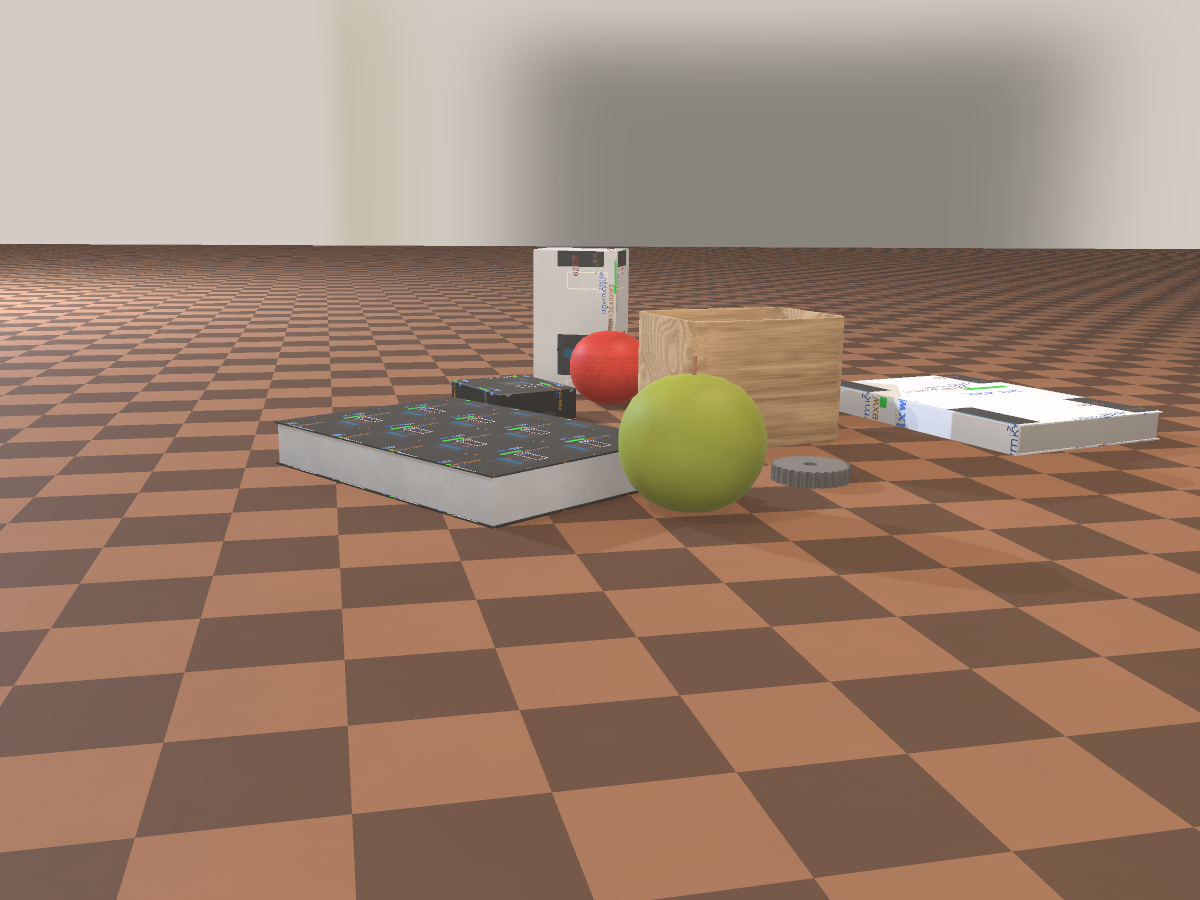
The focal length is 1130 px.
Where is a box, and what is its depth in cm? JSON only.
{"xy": [575, 303], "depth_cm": 99.0}
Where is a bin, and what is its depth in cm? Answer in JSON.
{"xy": [756, 362], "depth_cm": 77.0}
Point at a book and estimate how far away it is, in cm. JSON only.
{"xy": [461, 458], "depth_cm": 61.3}
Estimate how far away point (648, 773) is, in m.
0.328
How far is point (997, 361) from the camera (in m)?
1.272
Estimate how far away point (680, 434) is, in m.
0.576
